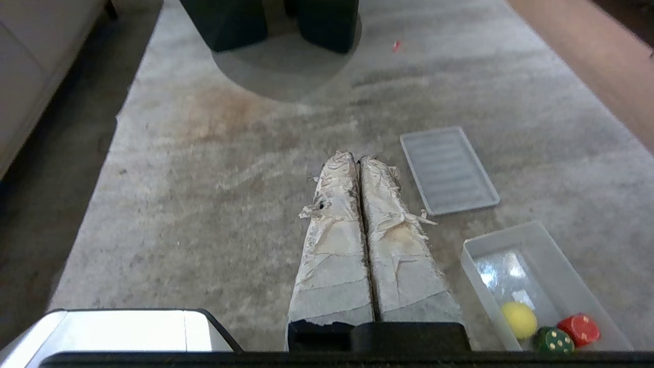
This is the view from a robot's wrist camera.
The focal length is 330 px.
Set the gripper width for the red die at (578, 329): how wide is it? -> Roughly 5.3 cm.
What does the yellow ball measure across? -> Roughly 5.4 cm.
